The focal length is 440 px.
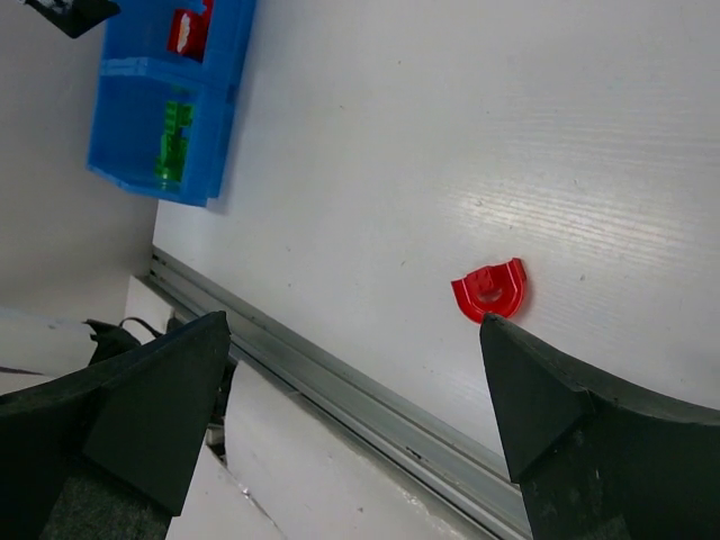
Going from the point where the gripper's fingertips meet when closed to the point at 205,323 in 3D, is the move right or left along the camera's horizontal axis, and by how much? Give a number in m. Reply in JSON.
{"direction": "left", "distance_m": 0.043}

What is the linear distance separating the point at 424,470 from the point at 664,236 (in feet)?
0.810

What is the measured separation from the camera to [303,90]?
485mm

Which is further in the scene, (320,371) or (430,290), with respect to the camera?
(320,371)

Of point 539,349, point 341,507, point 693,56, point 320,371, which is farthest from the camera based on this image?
point 320,371

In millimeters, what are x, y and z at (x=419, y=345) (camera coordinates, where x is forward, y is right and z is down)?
(361, 40, 65)

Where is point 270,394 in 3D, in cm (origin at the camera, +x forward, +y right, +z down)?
(48.8, -11.0, 14.1)

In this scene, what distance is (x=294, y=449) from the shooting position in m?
0.458

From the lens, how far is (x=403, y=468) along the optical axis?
1.225 ft

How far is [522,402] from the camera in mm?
109

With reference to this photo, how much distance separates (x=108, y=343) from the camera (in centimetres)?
50.3

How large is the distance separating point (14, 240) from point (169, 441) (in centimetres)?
76.2

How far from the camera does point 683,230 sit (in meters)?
0.240

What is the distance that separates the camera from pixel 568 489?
0.274ft

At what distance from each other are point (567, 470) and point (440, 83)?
0.333 meters

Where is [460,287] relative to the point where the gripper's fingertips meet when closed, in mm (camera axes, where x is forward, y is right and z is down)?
(169, 71, -4)

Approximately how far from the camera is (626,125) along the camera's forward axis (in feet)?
0.859

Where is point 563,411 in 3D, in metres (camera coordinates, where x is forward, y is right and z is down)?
(0.086, 0.038, 0.028)

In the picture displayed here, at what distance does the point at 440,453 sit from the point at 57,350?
0.413 meters

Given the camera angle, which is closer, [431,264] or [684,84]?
[684,84]

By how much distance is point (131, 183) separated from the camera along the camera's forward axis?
555mm

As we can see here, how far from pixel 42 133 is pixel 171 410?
755 mm

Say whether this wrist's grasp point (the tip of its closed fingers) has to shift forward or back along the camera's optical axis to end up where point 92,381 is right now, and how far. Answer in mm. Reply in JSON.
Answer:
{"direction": "back", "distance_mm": 64}

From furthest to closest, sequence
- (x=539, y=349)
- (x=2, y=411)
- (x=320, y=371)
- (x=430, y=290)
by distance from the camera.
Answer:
(x=320, y=371)
(x=430, y=290)
(x=539, y=349)
(x=2, y=411)

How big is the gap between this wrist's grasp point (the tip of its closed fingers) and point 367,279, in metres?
0.256

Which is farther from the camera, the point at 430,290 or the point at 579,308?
the point at 430,290

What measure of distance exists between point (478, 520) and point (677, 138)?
11.24 inches
